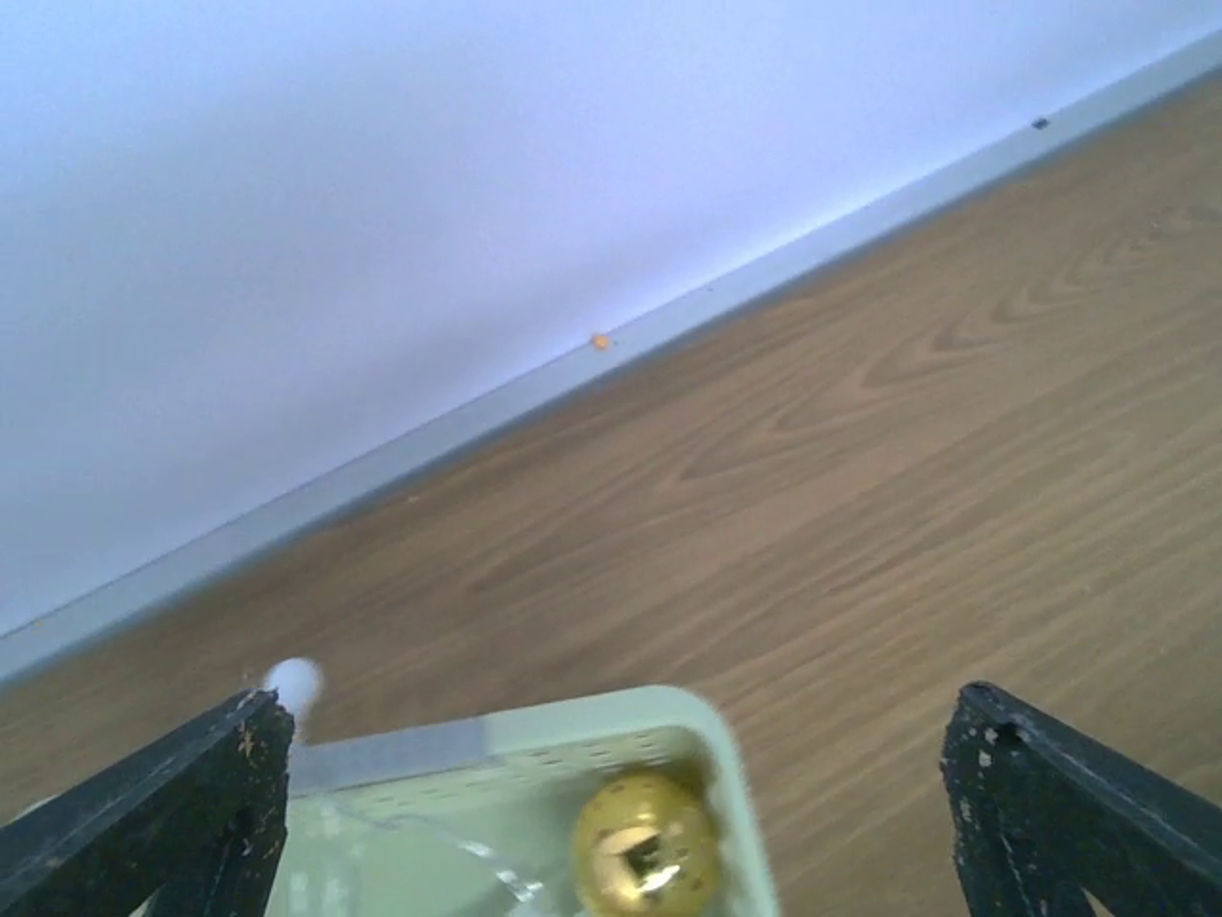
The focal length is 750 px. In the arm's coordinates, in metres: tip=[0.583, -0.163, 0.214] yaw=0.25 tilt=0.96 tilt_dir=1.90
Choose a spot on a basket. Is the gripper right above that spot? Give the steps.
Basket: at (506, 778)
Spot straight below the gripper: (674, 818)
Gap right in the image ≈ -0.053 m
Gap up in the image ≈ 0.012 m
Image right, in the arm's axes = (cos(yaw), sin(yaw)) = (cos(0.25), sin(0.25)) = (0.969, 0.247)
Image up, in the arm's axes = (-sin(yaw), cos(yaw)) = (-0.247, 0.969)
Move = gap right * image right + gap up * image up = -0.053 * (0.969, 0.247) + 0.012 * (-0.247, 0.969) = (-0.054, -0.001) m
New position = tip + move = (0.583, -0.163) + (-0.054, -0.001) = (0.529, -0.164) m
Length of the move = sqrt((-0.054)^2 + (-0.001)^2) = 0.054 m
Lined up (within 0.02 m)? 0.054 >= 0.02, so no
